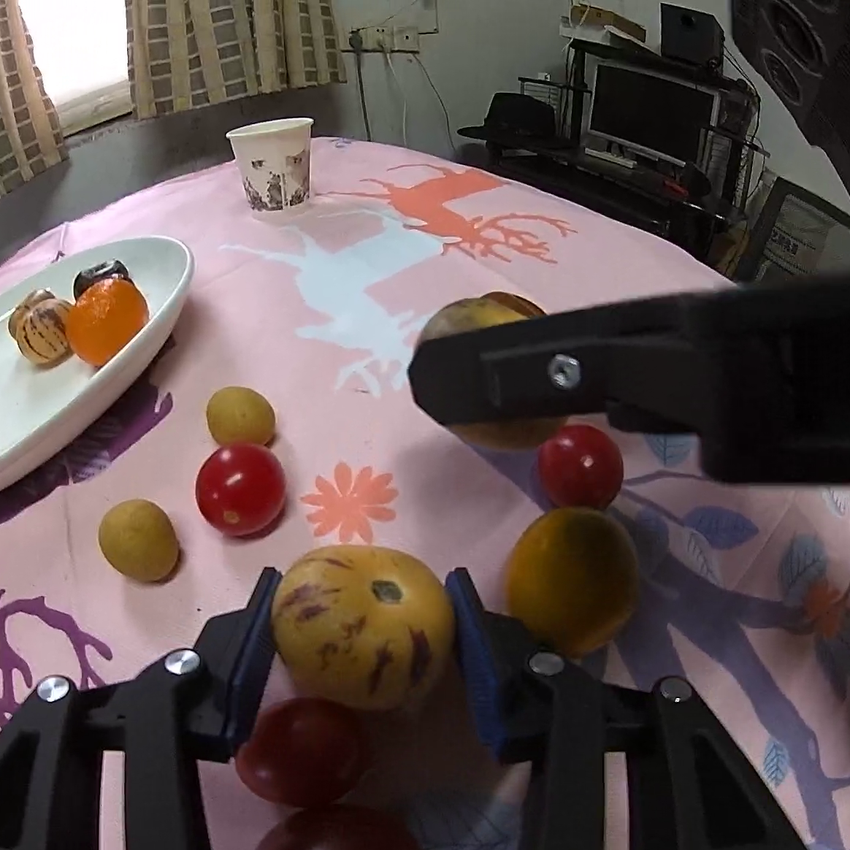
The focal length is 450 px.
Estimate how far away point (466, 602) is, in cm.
9.9
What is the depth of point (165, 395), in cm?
19.8
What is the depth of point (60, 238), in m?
0.382
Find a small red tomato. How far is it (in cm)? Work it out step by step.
Position in the image: (239, 479)
Edges: (240, 443), (240, 536)
Span in pixels = 536 - 443 = 93 px
Physical span ≈ 3.0 cm
Distance from the camera = focal length * physical span / span in pixels = 450 * 3.0 / 93 = 14.5 cm
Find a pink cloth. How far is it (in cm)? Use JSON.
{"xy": [308, 311], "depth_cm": 23.3}
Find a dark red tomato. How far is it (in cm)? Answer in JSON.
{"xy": [308, 749], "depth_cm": 8.4}
